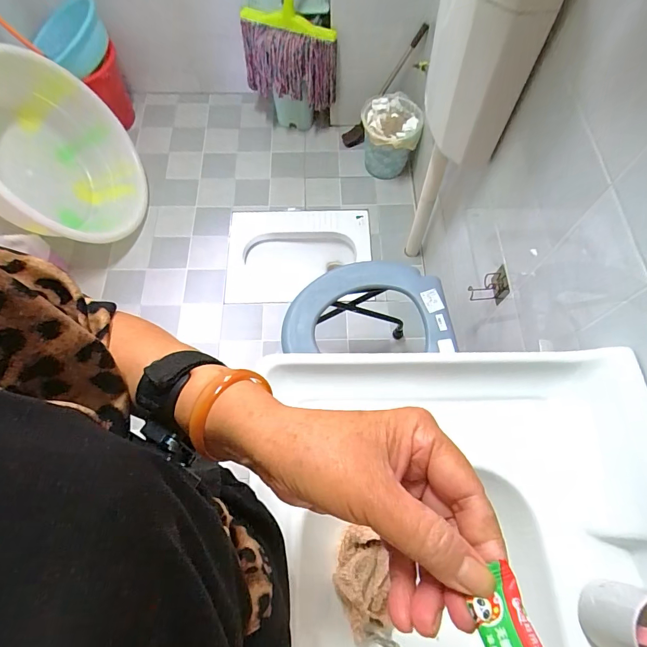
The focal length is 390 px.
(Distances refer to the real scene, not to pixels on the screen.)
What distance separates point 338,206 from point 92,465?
1.599 metres

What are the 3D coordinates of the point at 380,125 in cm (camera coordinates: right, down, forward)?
(21.6, -74.4, 145.5)

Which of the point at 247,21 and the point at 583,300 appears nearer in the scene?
the point at 583,300

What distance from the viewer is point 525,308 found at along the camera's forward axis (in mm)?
1194

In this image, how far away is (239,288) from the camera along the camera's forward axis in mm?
1660

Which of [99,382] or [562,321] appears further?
[562,321]

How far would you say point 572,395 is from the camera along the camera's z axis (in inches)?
19.76

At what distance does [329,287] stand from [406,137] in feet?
2.903

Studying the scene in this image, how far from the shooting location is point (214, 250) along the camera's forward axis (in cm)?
158.7

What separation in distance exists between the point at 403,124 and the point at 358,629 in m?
1.550

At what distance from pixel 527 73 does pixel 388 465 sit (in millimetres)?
832

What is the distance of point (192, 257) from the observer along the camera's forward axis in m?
1.571

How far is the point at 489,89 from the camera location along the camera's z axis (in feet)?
2.445

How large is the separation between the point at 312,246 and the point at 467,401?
4.058ft

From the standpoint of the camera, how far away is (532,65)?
2.303 feet

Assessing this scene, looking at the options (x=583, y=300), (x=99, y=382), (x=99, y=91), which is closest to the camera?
(x=99, y=382)

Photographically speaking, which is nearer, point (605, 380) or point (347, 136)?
point (605, 380)

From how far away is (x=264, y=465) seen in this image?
20.1cm

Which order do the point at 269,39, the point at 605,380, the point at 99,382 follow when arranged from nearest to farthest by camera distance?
the point at 99,382 → the point at 605,380 → the point at 269,39

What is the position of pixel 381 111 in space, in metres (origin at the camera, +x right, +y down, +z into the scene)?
(0.224, -0.822, 1.496)

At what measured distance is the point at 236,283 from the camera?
1654 mm

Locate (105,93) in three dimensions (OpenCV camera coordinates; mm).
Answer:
(-909, -956, 1611)

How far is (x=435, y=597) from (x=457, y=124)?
949 millimetres
